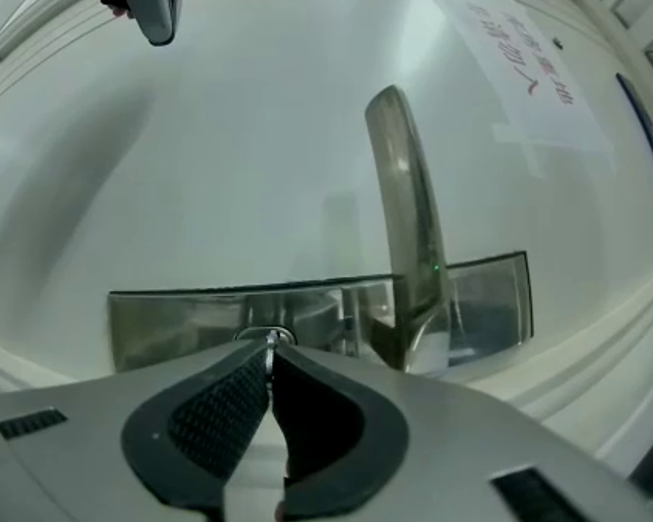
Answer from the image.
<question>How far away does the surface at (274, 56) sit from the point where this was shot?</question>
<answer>Somewhere near 0.17 m.</answer>
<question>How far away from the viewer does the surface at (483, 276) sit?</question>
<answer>Maybe 0.17 m.</answer>
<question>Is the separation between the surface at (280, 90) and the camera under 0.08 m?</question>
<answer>No</answer>
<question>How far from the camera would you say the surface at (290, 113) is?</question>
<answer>About 0.17 m from the camera.</answer>
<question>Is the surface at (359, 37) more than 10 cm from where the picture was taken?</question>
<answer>Yes</answer>
